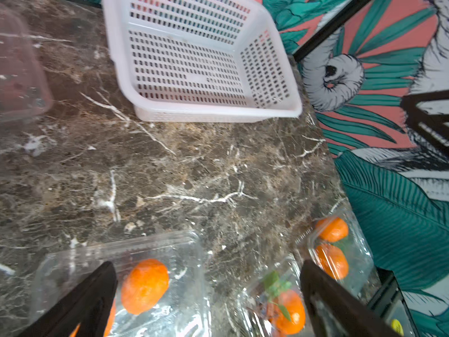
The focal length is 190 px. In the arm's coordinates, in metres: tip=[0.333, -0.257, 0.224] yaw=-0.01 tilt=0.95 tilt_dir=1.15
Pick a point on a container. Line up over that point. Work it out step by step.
Container: at (178, 316)
Where the gripper would land: (133, 253)
Error right in the image ≈ 0.071 m
Error up in the image ≈ -0.079 m
Image right, in the arm's axes = (cos(yaw), sin(yaw)) = (cos(-0.01), sin(-0.01)) = (1.000, -0.010)
Image up, in the arm's axes = (-sin(yaw), cos(yaw)) = (0.010, 1.000)
Move = error right × image right + error up × image up = 0.071 × (1.000, -0.010) + (-0.079) × (0.010, 1.000) = (0.070, -0.080) m
New position = tip + move = (0.333, -0.257) + (0.070, -0.080) = (0.403, -0.337) m
Distance to move = √(0.070² + (-0.080)²) = 0.106 m
Lined up before moving (within 0.02 m)? 0.106 ≥ 0.02, so no
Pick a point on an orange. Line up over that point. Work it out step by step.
Orange: at (144, 287)
Where the gripper would land: (133, 253)
Error right in the image ≈ 0.007 m
Error up in the image ≈ -0.031 m
Image right, in the arm's axes = (cos(yaw), sin(yaw)) = (cos(-0.01), sin(-0.01)) = (1.000, -0.010)
Image up, in the arm's axes = (-sin(yaw), cos(yaw)) = (0.010, 1.000)
Move = error right × image right + error up × image up = 0.007 × (1.000, -0.010) + (-0.031) × (0.010, 1.000) = (0.007, -0.031) m
New position = tip + move = (0.333, -0.257) + (0.007, -0.031) = (0.340, -0.288) m
Distance to move = √(0.007² + (-0.031)²) = 0.032 m
Lined up before moving (within 0.02 m)? 0.032 ≥ 0.02, so no
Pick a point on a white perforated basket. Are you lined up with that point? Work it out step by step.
White perforated basket: at (198, 56)
Where the gripper would land: (133, 253)
Error right in the image ≈ 0.088 m
Error up in the image ≈ 0.379 m
Image right, in the arm's axes = (cos(yaw), sin(yaw)) = (cos(-0.01), sin(-0.01)) = (1.000, -0.010)
Image up, in the arm's axes = (-sin(yaw), cos(yaw)) = (0.010, 1.000)
Move = error right × image right + error up × image up = 0.088 × (1.000, -0.010) + 0.379 × (0.010, 1.000) = (0.092, 0.378) m
New position = tip + move = (0.333, -0.257) + (0.092, 0.378) = (0.425, 0.121) m
Distance to move = √(0.092² + 0.378²) = 0.389 m
Lined up (within 0.02 m)? 0.389 ≥ 0.02, so no
